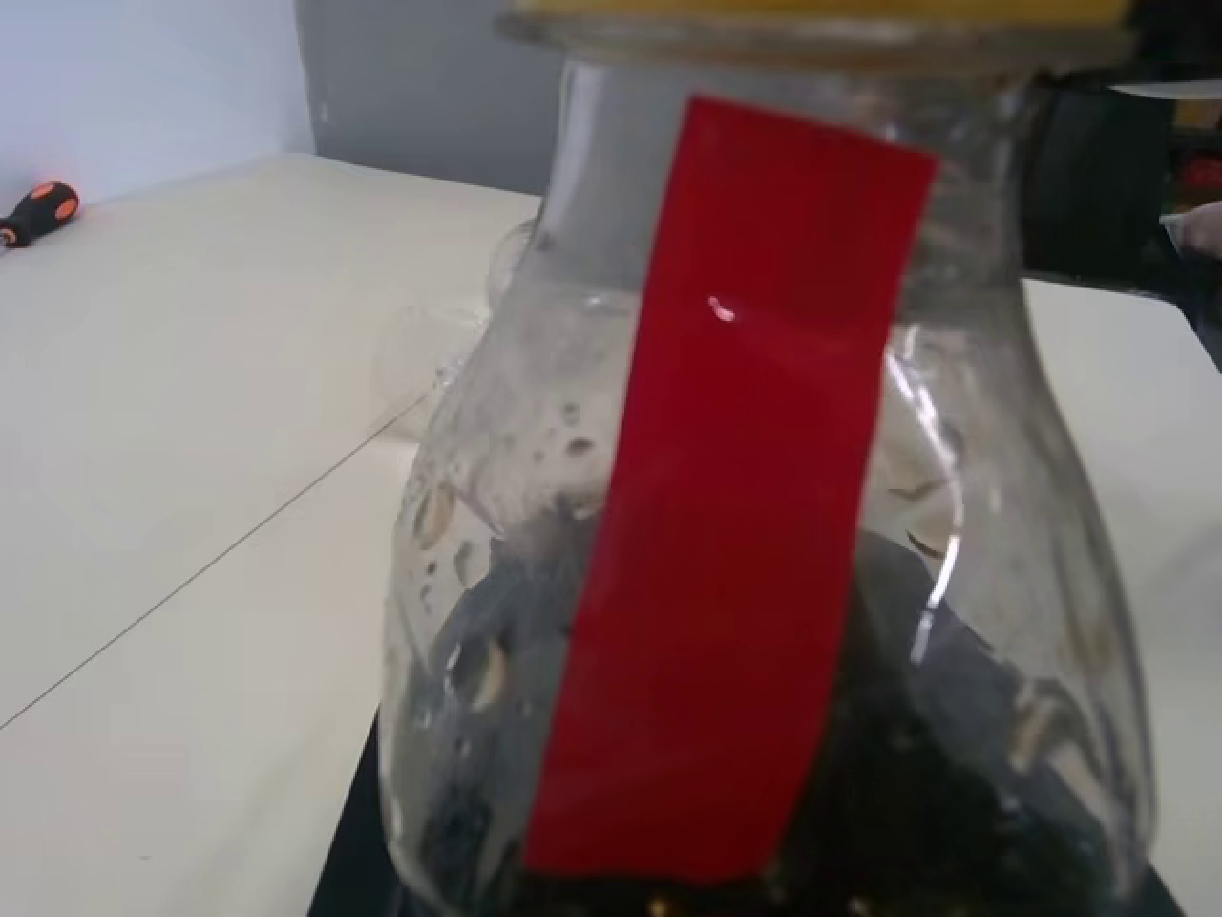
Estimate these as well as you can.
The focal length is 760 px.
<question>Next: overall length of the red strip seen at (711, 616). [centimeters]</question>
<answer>Somewhere around 7.0 cm.</answer>
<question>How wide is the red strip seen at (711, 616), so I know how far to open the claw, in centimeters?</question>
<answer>I'd put it at 2.3 cm.</answer>
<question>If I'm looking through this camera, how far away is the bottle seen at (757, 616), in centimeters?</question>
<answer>Around 6.7 cm.</answer>
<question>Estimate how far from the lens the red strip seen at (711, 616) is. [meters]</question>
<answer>Somewhere near 0.067 m.</answer>
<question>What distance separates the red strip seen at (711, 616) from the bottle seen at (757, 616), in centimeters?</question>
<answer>It comes to 0.4 cm.</answer>
